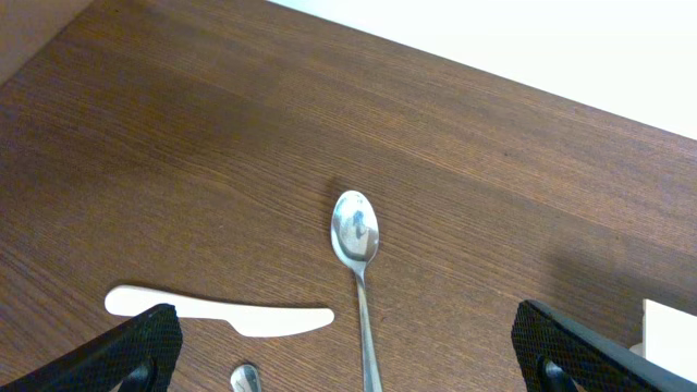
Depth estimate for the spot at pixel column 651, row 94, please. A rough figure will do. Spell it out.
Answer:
thirty-six centimetres
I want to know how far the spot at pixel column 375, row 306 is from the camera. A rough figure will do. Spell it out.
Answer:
twenty-nine centimetres
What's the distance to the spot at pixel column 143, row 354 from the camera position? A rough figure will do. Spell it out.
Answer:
eight centimetres
